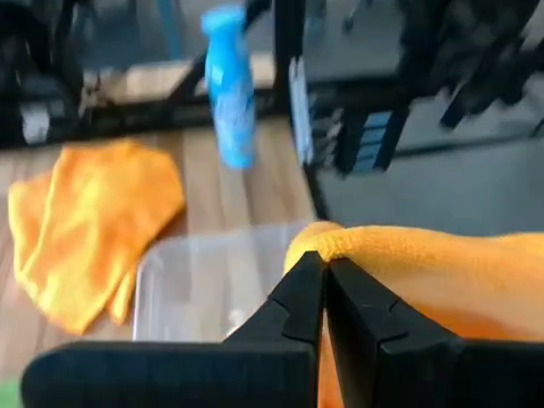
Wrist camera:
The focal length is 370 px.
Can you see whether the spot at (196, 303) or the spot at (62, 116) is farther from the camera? the spot at (62, 116)
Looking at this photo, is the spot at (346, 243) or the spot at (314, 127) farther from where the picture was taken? the spot at (314, 127)
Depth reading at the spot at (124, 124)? 62.5 cm
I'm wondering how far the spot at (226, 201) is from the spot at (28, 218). 26.5 cm
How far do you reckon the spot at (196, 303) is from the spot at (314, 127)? 33.4 cm
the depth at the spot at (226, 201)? 55.8 cm
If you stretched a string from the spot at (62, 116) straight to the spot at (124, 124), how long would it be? 9.3 cm
